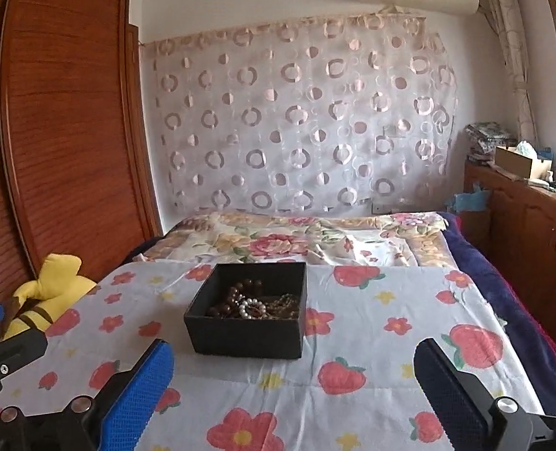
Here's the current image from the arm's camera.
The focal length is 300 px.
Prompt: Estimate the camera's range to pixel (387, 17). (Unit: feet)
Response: 5.4 ft.

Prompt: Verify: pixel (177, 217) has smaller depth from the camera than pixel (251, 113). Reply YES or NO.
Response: NO

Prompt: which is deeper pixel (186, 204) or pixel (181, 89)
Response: Pixel (186, 204) lies farther out.

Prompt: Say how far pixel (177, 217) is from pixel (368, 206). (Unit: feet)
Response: Estimated: 5.1 ft.

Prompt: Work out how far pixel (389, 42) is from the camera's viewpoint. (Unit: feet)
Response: I'd estimate 5.6 ft.

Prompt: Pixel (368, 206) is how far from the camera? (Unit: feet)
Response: Around 7.1 ft.

